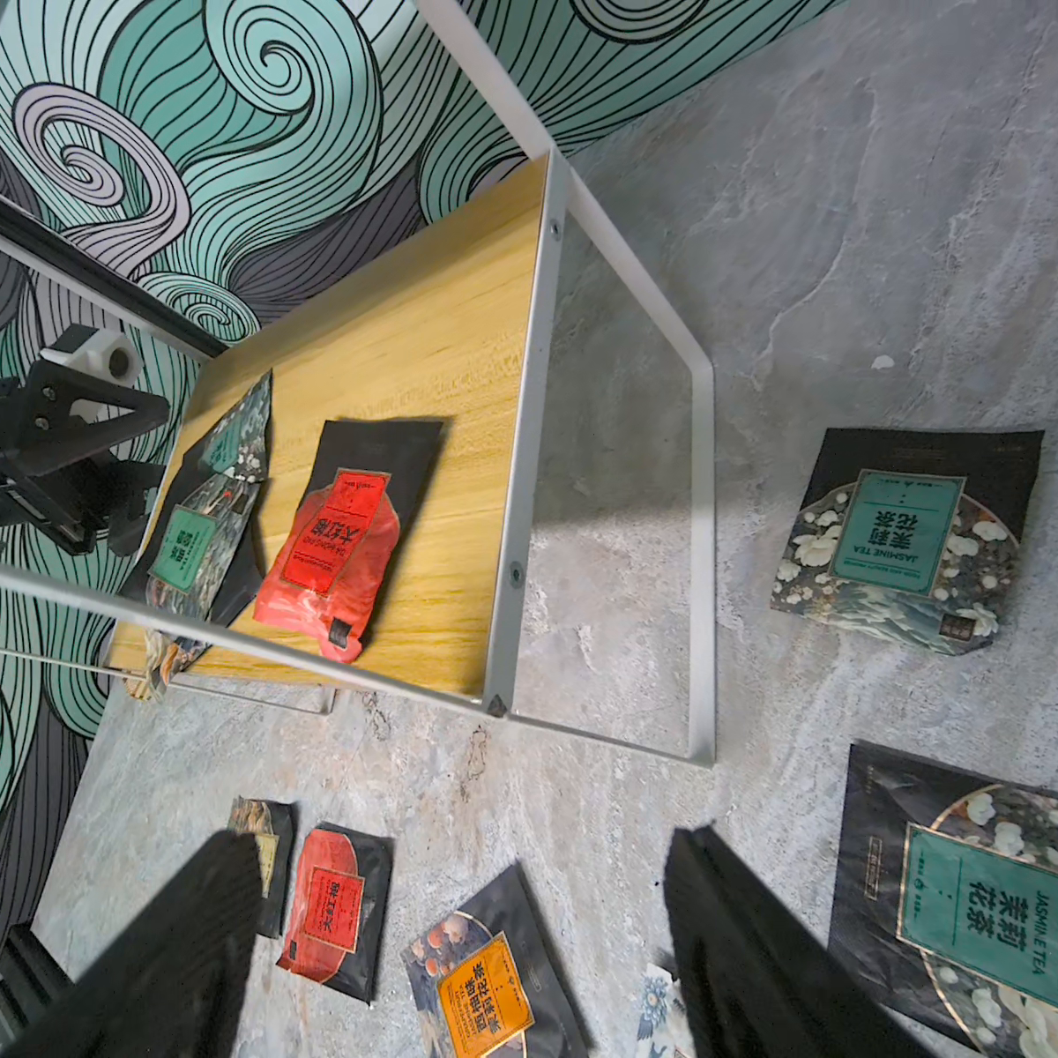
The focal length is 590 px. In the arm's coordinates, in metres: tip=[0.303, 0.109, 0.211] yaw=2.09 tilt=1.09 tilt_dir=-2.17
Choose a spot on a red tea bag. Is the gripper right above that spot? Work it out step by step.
Red tea bag: at (333, 539)
Going straight down, the gripper lands at: (787, 850)
Offset right in the image ≈ -0.098 m
Offset up in the image ≈ 0.099 m
Image right, in the arm's axes = (cos(yaw), sin(yaw)) = (cos(2.09), sin(2.09)) = (-0.496, 0.868)
Image up, in the arm's axes = (-sin(yaw), cos(yaw)) = (-0.868, -0.496)
Move = offset right · image right + offset up · image up = -0.098 · (-0.496, 0.868) + 0.099 · (-0.868, -0.496) = (-0.037, -0.134) m
New position = tip + move = (0.303, 0.109) + (-0.037, -0.134) = (0.266, -0.025) m
Length of the move = √((-0.037)² + (-0.134)²) = 0.139 m
Lined up (within 0.02 m)? 0.139 ≥ 0.02, so no
